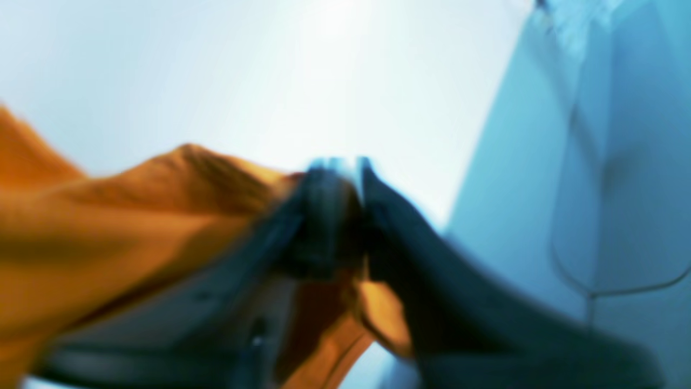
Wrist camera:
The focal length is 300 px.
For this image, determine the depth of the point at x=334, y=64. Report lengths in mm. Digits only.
288
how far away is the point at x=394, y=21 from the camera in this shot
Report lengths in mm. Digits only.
330
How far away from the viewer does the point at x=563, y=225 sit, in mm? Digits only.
321
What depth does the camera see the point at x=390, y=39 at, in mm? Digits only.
320
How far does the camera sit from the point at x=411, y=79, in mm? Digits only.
312
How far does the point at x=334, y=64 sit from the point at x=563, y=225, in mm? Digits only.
298
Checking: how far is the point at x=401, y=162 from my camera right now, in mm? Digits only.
277
